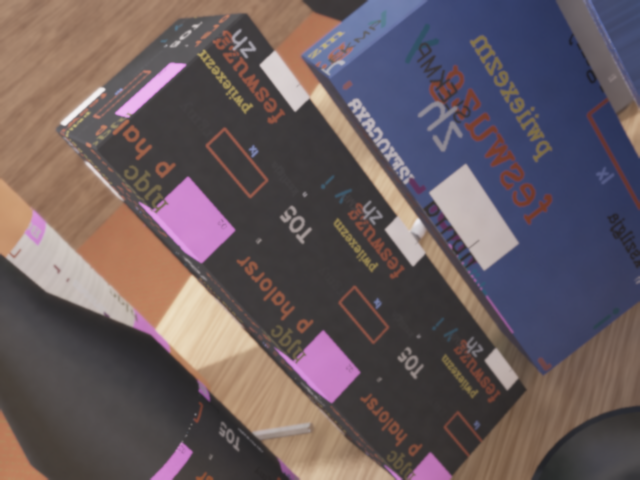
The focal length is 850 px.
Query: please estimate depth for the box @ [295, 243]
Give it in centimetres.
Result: 30.5 centimetres
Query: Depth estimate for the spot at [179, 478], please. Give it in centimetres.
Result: 28.8 centimetres
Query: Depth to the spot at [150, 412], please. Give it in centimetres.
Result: 28.1 centimetres
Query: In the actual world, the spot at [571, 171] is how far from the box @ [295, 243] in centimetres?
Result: 11.7 centimetres
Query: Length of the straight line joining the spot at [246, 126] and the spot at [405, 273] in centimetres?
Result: 8.9 centimetres
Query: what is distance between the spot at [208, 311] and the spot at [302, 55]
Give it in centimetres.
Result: 31.2 centimetres
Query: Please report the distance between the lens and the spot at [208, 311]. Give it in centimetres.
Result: 60.8 centimetres
